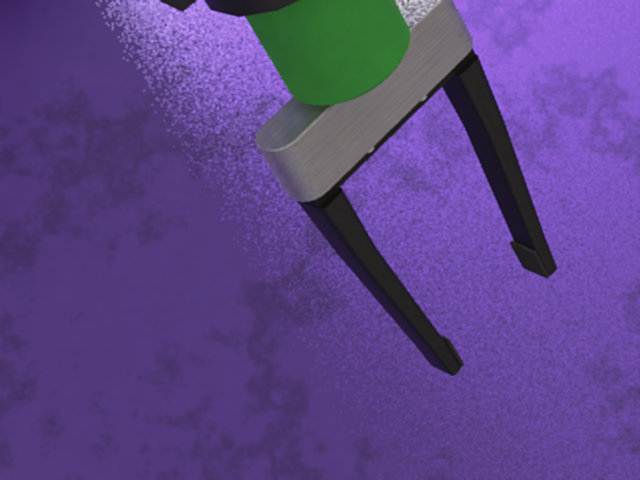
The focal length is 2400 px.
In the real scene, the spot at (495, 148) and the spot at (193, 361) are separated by 44 cm, point to point.
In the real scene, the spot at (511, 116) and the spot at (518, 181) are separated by 43 cm, point to point.
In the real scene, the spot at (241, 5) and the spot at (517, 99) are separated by 58 cm, point to point.
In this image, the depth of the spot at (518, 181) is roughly 109 cm.
